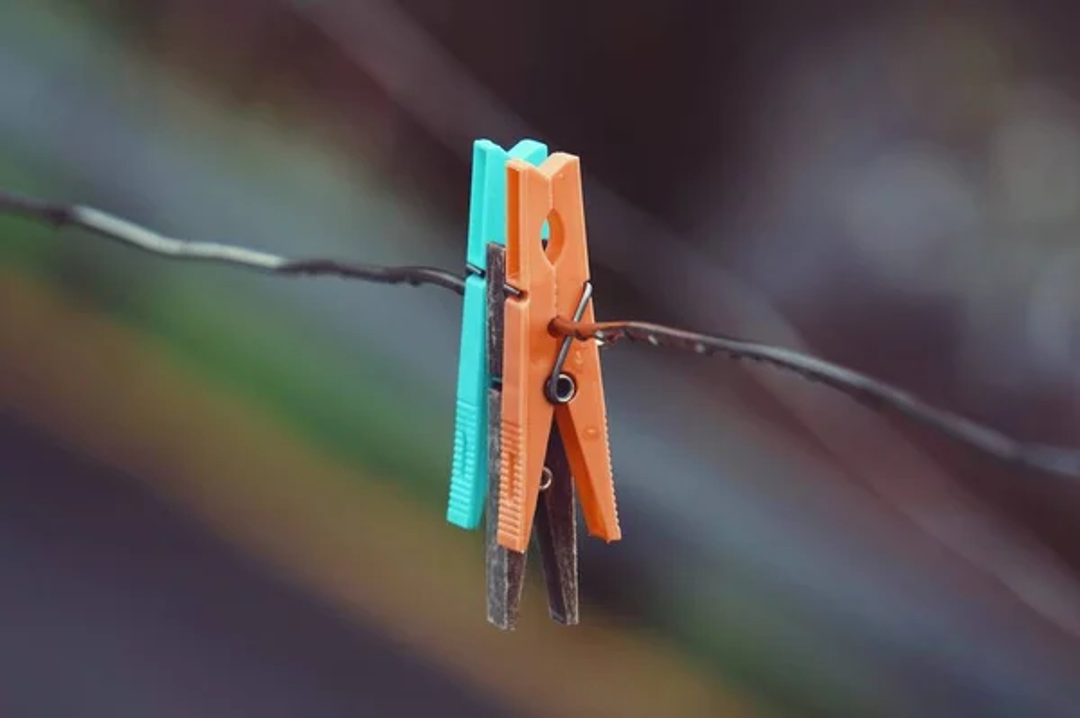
How long does the clothespin spring at <558, 376> measure from end to end in cm? Round it.
Around 2 cm, longest side.
What does the teal clothespin at <476, 328> measure lengthwise in cm? Round it.
around 7 cm
How far apart, point to point, are the clothespin spring at <558, 376> and the clothespin leg at <499, 555> in cm? Round it.
Looks like 4 cm.
Give me the longest visible dimension of the clothespin leg at <499, 555>. I need it in cm. Round it.
That's around 7 cm.
Need depth of the teal clothespin at <476, 328> from the camera. I need it in cm. Round it.
Close to 33 cm.
How far is the clothespin leg at <499, 555> from where the picture was taken in cm? Round it.
About 34 cm.
